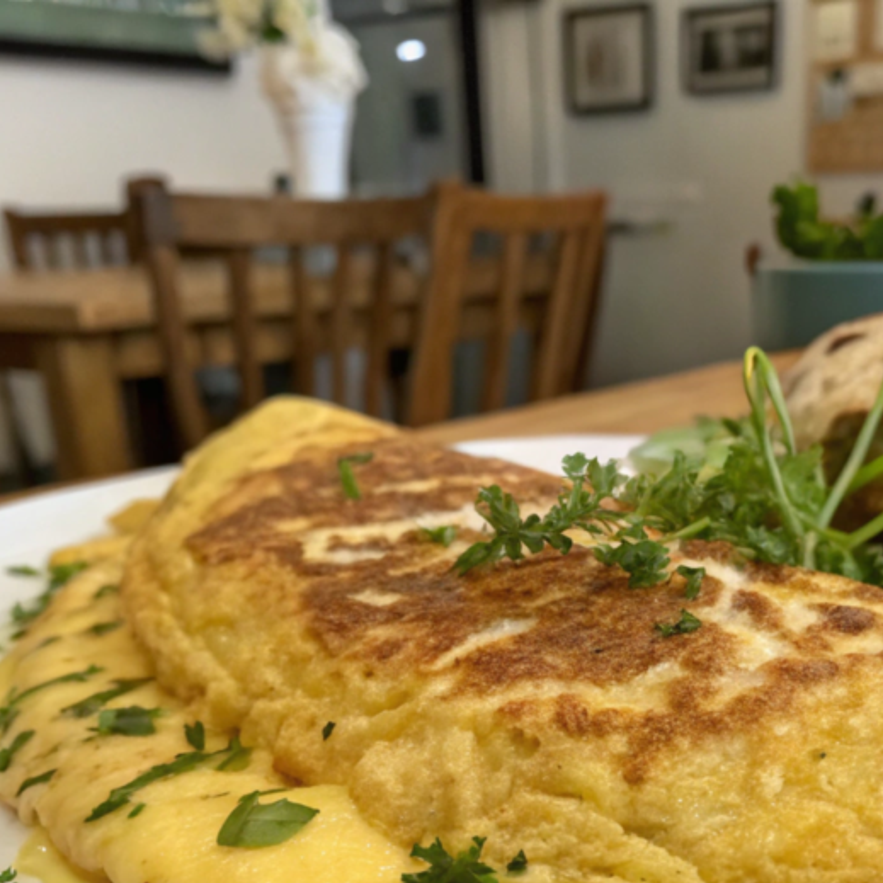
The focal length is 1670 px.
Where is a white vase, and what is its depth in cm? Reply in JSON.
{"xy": [308, 123], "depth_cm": 223.2}
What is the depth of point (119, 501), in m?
1.145
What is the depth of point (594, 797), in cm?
68.3
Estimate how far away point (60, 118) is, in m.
2.854
